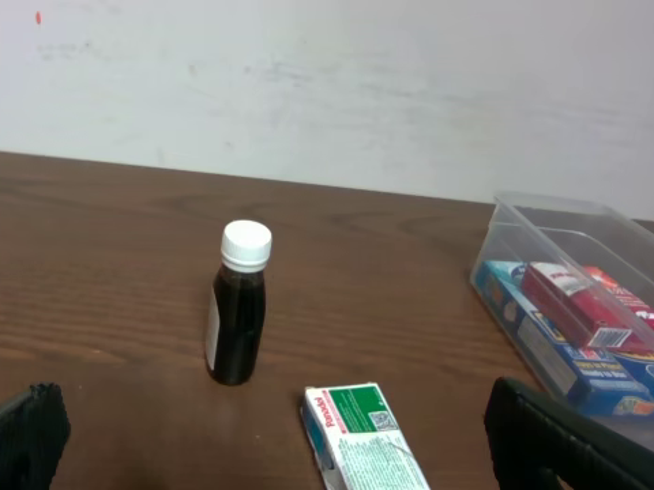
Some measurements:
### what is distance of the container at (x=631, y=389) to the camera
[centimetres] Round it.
31cm

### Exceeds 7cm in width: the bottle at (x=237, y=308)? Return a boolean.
False

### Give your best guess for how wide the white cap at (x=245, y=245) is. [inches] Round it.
1in

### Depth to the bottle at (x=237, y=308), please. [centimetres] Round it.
28cm

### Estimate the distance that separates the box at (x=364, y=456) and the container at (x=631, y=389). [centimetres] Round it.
22cm

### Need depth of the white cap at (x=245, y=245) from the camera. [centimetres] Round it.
26cm

